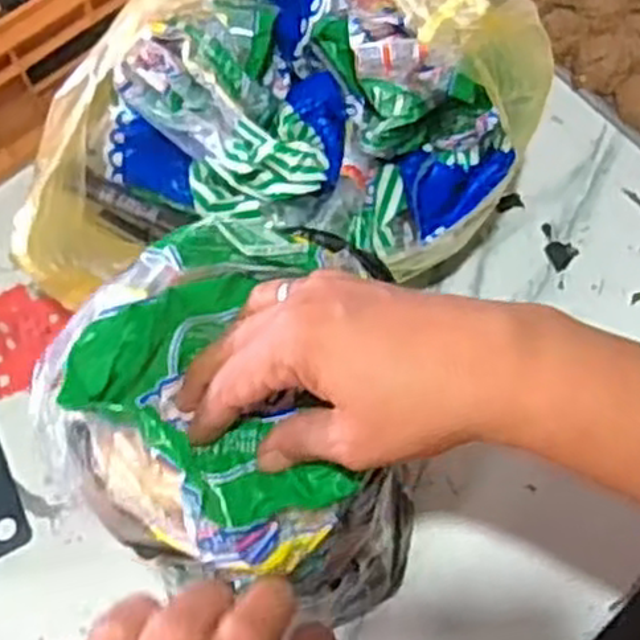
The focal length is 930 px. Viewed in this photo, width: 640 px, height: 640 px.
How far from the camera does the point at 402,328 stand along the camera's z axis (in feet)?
1.084

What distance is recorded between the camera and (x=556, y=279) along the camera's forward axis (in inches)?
25.72

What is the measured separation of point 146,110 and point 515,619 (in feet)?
1.278

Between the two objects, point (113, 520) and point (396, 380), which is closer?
point (396, 380)

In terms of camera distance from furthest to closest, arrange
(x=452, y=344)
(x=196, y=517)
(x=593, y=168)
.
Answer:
(x=593, y=168), (x=196, y=517), (x=452, y=344)

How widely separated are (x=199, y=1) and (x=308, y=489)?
1.057 ft

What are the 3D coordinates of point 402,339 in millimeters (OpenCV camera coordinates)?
(30, 6, 328)

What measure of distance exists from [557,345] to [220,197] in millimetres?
320

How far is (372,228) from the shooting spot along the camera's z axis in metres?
0.611

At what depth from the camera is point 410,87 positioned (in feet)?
1.841

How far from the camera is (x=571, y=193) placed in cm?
68.1

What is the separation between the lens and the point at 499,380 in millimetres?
321

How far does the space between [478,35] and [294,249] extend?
152mm

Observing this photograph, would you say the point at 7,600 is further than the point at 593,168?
No

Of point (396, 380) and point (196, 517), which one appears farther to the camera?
point (196, 517)

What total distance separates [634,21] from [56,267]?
1.612 ft

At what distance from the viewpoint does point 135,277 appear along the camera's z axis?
0.398 m

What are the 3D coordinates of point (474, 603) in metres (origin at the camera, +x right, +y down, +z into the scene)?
(0.094, 0.168, 0.572)

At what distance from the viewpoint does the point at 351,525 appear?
1.350 feet

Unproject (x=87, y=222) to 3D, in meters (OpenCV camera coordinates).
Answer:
(-0.145, -0.063, 0.603)

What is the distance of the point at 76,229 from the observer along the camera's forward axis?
58.2 cm

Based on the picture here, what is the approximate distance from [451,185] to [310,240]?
7.71 inches

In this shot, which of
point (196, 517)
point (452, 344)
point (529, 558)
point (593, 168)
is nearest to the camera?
point (452, 344)
